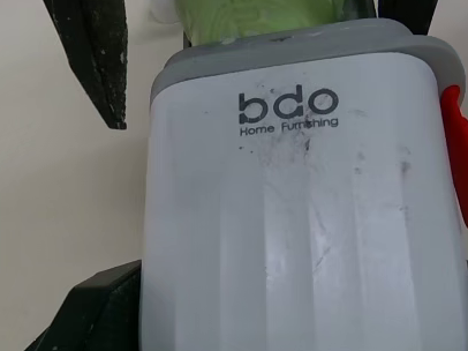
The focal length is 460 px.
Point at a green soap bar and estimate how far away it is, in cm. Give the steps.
Pixel: (223, 5)
Edges: (178, 8), (341, 8)
Span in pixels = 341 - 178 = 163 px
Actual span ≈ 4.1 cm
Depth = focal length × actual span / span in pixels = 460 × 4.1 / 163 = 11.6 cm
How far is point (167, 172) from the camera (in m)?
0.092
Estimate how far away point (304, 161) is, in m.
0.085
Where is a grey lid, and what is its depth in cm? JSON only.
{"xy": [363, 35], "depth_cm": 9.0}
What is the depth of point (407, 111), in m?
0.086
